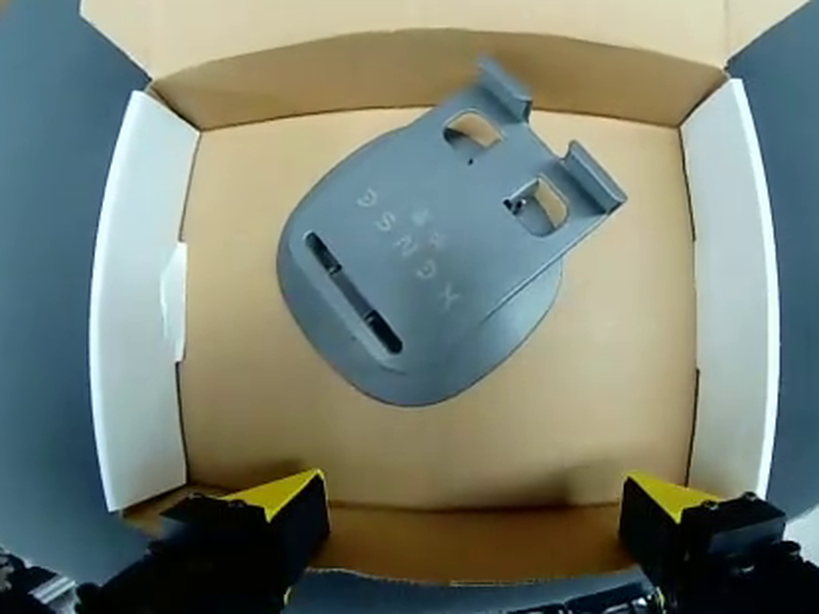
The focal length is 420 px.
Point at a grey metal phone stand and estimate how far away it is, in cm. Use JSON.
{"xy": [427, 255], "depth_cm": 10.6}
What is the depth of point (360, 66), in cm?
9.9
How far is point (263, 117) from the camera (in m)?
0.120
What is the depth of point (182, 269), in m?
0.120
